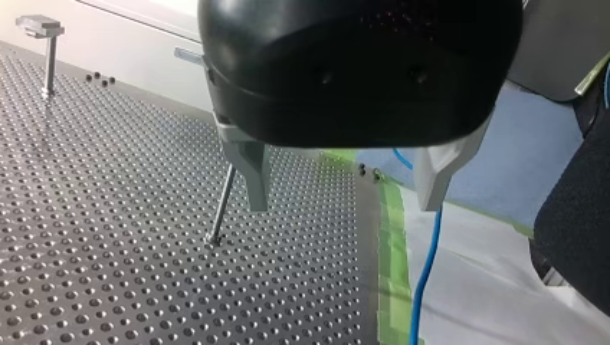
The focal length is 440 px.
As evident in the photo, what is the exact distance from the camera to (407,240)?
0.644 m

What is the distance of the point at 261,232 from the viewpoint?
1.748 ft

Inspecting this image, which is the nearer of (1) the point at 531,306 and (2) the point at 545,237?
(1) the point at 531,306

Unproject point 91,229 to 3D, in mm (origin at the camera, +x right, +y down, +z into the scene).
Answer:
(-220, 43, 441)

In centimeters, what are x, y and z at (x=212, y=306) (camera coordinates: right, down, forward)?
(-8.9, 11.0, 39.8)

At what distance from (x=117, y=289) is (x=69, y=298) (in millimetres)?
36

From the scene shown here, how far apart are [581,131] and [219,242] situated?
41.46 inches

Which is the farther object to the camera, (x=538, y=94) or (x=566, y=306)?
(x=538, y=94)

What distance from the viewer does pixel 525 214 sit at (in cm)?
95.5

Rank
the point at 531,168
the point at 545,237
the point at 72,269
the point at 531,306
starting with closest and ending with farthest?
the point at 72,269 < the point at 531,306 < the point at 545,237 < the point at 531,168

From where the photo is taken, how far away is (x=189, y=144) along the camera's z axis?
686mm

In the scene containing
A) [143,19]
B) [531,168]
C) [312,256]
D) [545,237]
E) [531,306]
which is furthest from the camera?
[143,19]

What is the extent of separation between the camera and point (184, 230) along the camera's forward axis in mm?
485

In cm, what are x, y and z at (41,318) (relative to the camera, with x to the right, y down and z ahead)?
(-20.4, 10.0, 33.2)

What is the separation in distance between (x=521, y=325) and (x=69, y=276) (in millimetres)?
526

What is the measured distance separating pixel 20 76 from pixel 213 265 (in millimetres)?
518

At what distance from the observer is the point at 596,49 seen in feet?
3.699

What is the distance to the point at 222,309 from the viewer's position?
406 millimetres

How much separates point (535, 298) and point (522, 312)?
7.9 cm

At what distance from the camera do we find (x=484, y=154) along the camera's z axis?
1063mm

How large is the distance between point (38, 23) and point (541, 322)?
2.621 ft

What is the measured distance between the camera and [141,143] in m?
0.640

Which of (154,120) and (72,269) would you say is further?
(154,120)
